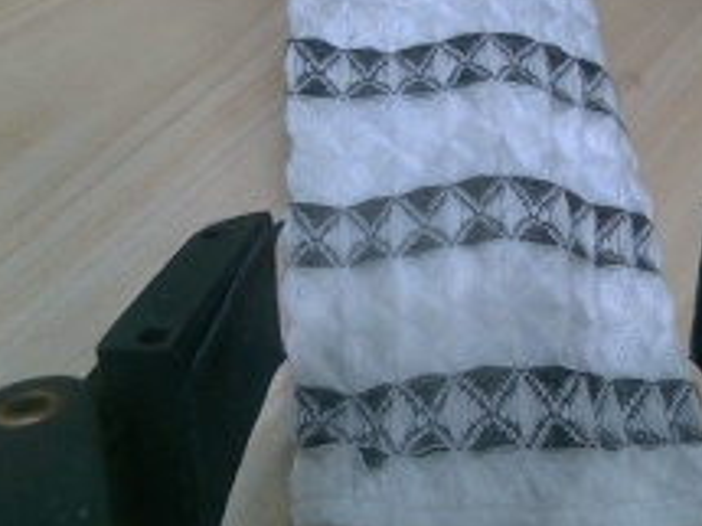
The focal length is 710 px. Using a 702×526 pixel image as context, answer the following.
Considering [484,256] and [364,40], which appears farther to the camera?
[364,40]

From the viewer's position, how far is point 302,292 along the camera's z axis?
133 millimetres

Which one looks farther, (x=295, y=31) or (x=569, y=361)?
(x=295, y=31)

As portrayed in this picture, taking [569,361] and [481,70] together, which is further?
[481,70]

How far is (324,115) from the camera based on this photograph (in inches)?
5.57

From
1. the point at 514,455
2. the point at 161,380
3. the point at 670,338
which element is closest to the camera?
the point at 161,380

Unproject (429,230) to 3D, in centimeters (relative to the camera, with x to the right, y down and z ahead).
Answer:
(1.5, -0.6, 12.8)

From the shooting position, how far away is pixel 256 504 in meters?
0.133

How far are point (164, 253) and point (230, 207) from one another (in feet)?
0.055

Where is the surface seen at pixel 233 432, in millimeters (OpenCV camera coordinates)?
(-12, 18, 80)

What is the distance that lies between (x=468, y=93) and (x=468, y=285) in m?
0.041

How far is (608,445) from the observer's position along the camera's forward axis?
11.2 cm

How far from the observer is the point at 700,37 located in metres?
0.191

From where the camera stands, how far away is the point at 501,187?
127 millimetres

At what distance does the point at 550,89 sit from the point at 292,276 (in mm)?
64

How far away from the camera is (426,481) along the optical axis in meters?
0.110

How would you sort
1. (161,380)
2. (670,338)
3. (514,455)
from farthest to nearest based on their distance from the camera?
(670,338), (514,455), (161,380)

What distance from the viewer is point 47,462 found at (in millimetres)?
61

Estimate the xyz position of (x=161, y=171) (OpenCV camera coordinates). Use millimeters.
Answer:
(-41, -20, 159)

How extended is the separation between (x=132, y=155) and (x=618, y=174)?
10.6 centimetres

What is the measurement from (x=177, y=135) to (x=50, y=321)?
0.159ft

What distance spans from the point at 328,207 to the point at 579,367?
0.055 meters

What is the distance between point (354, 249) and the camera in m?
0.132
